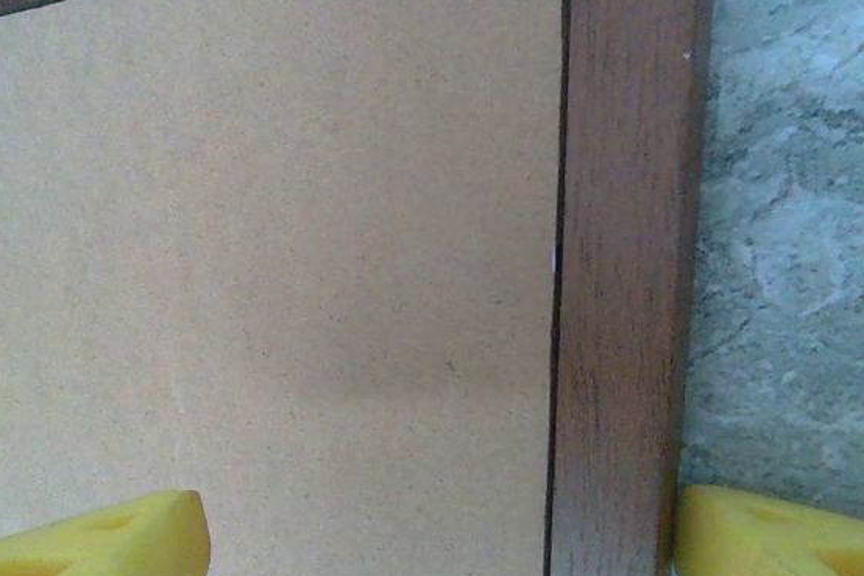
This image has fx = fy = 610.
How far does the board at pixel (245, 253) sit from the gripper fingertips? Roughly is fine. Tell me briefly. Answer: I estimate 7 cm.
